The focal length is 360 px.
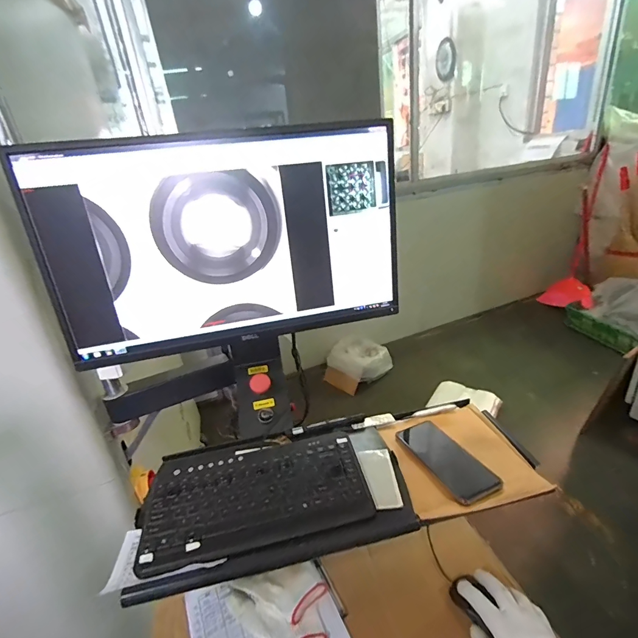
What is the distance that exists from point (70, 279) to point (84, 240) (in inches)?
2.50

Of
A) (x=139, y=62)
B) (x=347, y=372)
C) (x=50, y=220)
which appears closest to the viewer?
(x=50, y=220)

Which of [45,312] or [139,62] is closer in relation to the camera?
[45,312]

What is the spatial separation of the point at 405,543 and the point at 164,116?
6.099 feet

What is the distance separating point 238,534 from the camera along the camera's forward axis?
1.552 ft

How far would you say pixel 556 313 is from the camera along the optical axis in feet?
7.930

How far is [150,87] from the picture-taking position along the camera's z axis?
1.568 metres

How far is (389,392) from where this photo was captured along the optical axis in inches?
84.96

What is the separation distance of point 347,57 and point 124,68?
1364 millimetres

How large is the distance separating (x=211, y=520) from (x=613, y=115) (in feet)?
9.471

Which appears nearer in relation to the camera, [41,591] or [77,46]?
[41,591]

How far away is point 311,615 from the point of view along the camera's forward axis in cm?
55.1

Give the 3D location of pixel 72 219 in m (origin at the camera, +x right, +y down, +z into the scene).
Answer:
(-0.349, -0.141, 0.515)

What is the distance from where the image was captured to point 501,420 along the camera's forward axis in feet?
7.042

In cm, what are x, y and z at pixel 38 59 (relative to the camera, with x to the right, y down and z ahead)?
(-98.8, -91.0, 127.9)

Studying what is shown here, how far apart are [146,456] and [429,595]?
1.103 metres

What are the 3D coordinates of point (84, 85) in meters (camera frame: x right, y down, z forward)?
(-0.897, -0.895, 1.395)

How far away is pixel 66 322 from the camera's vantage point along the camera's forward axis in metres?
0.564

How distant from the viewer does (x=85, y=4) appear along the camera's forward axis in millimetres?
1337

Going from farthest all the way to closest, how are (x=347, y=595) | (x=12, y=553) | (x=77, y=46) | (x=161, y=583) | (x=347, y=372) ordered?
(x=347, y=372)
(x=77, y=46)
(x=12, y=553)
(x=347, y=595)
(x=161, y=583)

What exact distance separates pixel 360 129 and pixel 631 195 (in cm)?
239.5

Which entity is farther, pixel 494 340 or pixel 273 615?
pixel 494 340

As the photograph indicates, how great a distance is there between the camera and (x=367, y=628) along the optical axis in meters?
0.539
